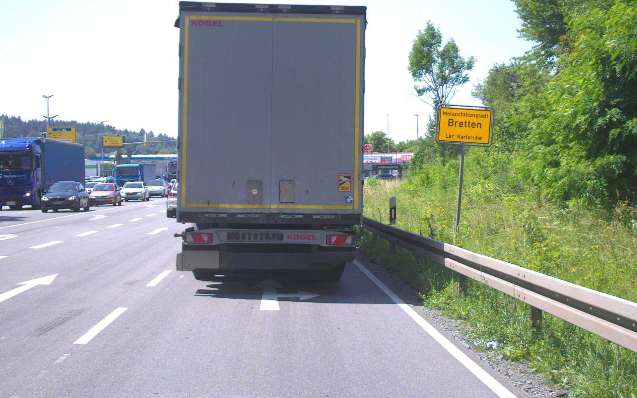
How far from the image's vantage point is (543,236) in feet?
66.5

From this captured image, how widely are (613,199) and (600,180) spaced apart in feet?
1.36

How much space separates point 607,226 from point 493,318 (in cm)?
941

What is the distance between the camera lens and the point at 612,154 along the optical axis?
21.2 meters

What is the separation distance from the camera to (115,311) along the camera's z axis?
13.6 metres

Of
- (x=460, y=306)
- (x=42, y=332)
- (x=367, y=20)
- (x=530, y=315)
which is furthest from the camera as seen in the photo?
(x=367, y=20)

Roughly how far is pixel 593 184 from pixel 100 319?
10812 mm

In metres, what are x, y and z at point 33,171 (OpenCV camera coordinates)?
(-15.56, -1.28, 62.53)

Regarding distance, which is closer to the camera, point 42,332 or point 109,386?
point 109,386

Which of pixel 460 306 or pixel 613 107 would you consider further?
pixel 613 107

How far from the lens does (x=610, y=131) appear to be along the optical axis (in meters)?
21.3

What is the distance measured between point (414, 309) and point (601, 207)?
745cm

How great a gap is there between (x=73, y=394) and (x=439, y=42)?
176ft

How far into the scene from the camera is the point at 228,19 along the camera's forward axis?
599 inches

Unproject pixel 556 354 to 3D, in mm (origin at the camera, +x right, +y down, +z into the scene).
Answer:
(2036, 1346, 9657)

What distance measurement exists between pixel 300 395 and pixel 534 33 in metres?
54.3

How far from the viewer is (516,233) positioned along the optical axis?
23997mm

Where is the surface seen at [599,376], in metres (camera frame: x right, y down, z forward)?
(2.04, 1.30, 8.20)

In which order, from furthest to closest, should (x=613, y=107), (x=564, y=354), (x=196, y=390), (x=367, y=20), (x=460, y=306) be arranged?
(x=613, y=107) → (x=367, y=20) → (x=460, y=306) → (x=564, y=354) → (x=196, y=390)

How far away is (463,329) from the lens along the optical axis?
40.9 ft

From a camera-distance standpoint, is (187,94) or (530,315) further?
(187,94)

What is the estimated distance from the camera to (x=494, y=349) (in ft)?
35.6

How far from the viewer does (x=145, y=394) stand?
831cm
